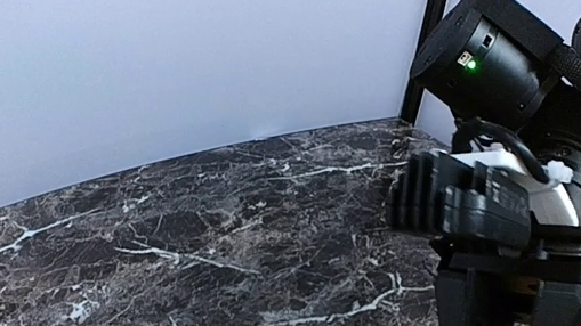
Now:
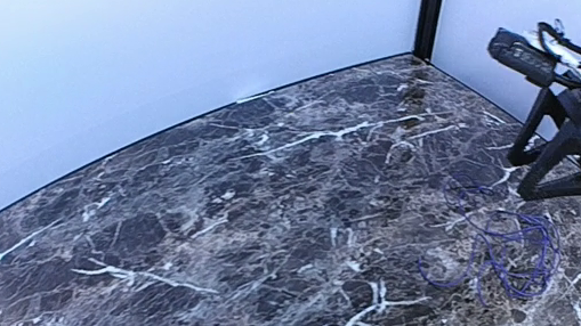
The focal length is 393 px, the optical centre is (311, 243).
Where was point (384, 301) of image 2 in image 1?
[400, 287]
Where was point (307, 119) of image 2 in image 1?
[320, 157]
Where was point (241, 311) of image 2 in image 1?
[283, 288]
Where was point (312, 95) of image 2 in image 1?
[322, 140]
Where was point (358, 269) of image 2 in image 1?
[377, 264]
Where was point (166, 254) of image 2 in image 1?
[209, 243]
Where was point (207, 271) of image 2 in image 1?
[249, 257]
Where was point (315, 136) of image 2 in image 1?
[329, 169]
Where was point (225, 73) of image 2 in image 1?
[250, 112]
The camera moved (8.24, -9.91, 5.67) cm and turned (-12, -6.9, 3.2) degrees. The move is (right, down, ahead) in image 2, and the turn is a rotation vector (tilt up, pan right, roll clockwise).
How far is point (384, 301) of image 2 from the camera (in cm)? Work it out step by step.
In image 1: (400, 287)
Lens distortion: small
Corrected for the turn = (400, 287) rotated by (12, 6.9, -3.2) degrees = (452, 198)
Disparity in y = 198 - 301 = -103 px
Pixels from centre = 198 - 243 = -45 px
Depth = (focal length * move down - pixels from centre * move ahead) / disparity = (393 * (-9.91) - (-45) * 5.67) / (-103) = (-3894.63 - (-255.15)) / (-103) = -3639.48 / (-103) = 35.3 cm
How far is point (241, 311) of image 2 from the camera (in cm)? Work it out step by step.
In image 1: (283, 288)
Lens distortion: small
Corrected for the turn = (283, 288) rotated by (12, 6.9, -3.2) degrees = (331, 205)
Disparity in y = 205 - 311 = -106 px
Pixels from centre = 205 - 243 = -38 px
Depth = (focal length * move down - pixels from centre * move ahead) / disparity = (393 * (-9.91) - (-38) * 5.67) / (-106) = (-3894.63 - (-215.46)) / (-106) = -3679.17 / (-106) = 34.7 cm
